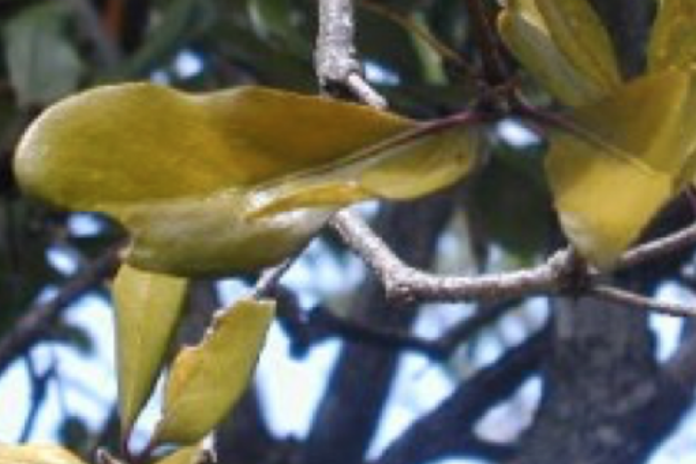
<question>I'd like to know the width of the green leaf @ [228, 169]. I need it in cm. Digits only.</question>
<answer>2.7</answer>
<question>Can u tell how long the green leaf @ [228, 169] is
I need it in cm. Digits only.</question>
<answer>6.8</answer>
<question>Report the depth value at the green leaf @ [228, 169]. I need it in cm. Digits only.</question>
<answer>52.3</answer>
